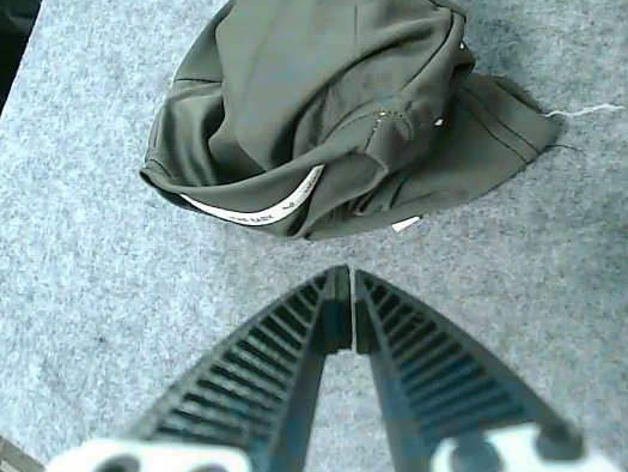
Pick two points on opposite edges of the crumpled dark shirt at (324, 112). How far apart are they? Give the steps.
Physical span: about 13.2 cm
Opposite edges: (212, 216), (447, 0)
Span in the image = sqrt((447 - 212)^2 + (216 - 0)^2) = 319 px
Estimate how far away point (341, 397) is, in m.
0.249
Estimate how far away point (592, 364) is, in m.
0.211
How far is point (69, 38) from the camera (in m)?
0.376
